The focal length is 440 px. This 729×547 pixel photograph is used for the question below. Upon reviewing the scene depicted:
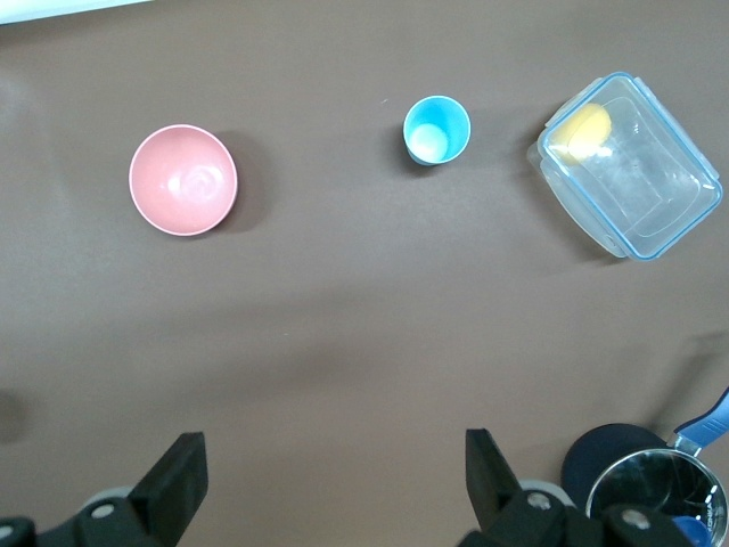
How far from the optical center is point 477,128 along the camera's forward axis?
57.7 centimetres

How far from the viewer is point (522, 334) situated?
60.2 cm

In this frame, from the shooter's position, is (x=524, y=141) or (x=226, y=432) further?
(x=226, y=432)

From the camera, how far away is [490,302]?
598 mm

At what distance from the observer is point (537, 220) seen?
588 millimetres

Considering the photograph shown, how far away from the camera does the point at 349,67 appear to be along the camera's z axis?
572 mm

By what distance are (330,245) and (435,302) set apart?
0.528 feet

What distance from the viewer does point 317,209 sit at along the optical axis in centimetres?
58.9

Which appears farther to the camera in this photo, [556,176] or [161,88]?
[161,88]

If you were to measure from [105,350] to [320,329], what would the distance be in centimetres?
30.2

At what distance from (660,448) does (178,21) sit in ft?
2.656

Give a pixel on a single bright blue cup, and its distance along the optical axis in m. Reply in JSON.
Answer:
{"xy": [436, 129], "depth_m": 0.569}

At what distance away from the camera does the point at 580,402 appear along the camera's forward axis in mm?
610

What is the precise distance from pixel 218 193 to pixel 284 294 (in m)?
0.159

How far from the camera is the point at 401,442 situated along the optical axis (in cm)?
61.6

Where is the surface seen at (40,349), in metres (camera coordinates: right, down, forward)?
(-0.455, 0.103, 0.608)

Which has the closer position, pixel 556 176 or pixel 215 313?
pixel 556 176

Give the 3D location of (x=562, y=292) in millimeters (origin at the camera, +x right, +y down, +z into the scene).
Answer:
(265, 23, 596)
